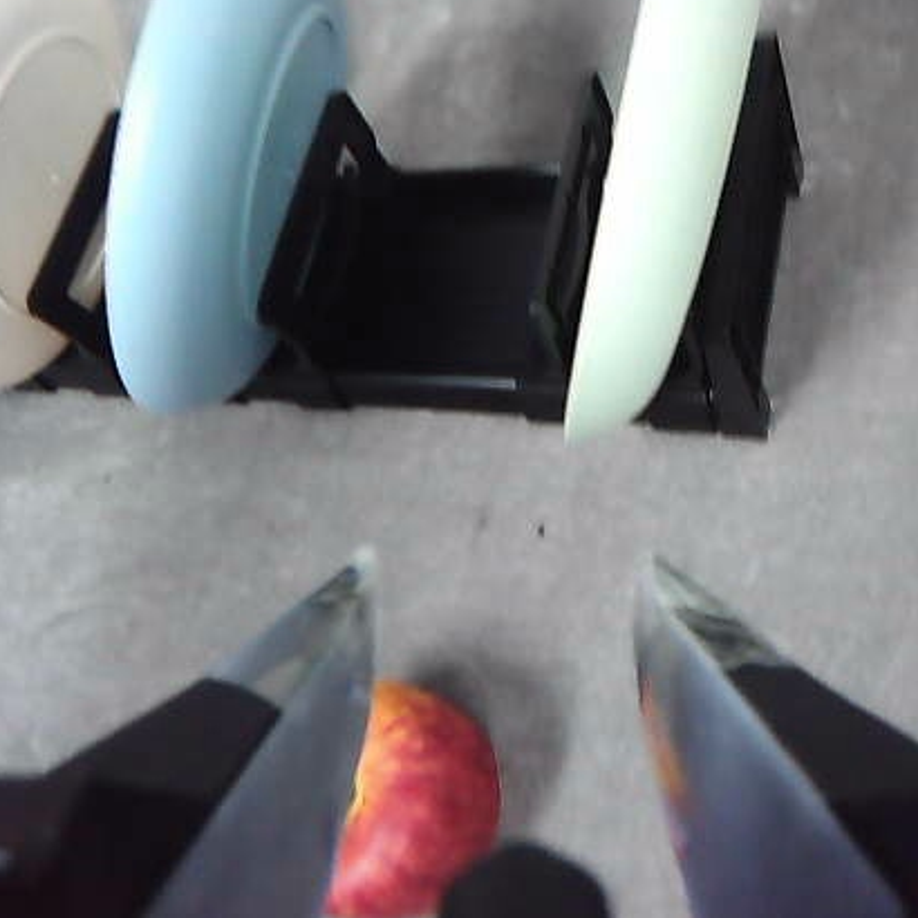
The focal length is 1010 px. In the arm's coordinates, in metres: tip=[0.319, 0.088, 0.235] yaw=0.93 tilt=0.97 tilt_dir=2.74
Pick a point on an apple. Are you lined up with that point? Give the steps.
Apple: pixel (413, 798)
Going straight down, the gripper lands at: (734, 835)
Error right in the image ≈ -0.082 m
Error up in the image ≈ 0.005 m
Image right, in the arm's axes = (cos(yaw), sin(yaw)) = (cos(0.93), sin(0.93)) = (0.598, 0.802)
Image up, in the arm's axes = (-sin(yaw), cos(yaw)) = (-0.802, 0.598)
Move = error right × image right + error up × image up = -0.082 × (0.598, 0.802) + 0.005 × (-0.802, 0.598) = (-0.053, -0.063) m
Target = tip + move = (0.319, 0.088) + (-0.053, -0.063) = (0.266, 0.025) m
Length of the move = √((-0.053)² + (-0.063)²) = 0.082 m
Lined up (within 0.02 m)? 0.082 ≥ 0.02, so no
